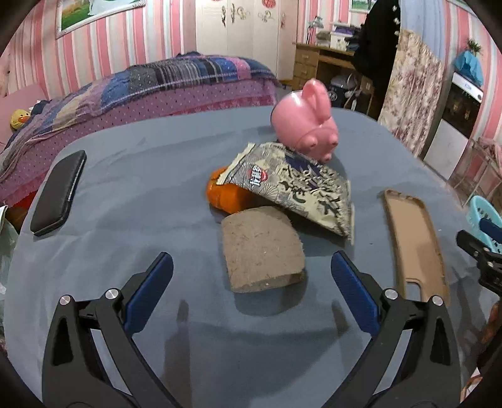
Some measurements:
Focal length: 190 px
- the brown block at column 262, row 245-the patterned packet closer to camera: the brown block
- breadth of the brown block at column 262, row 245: 5.2 centimetres
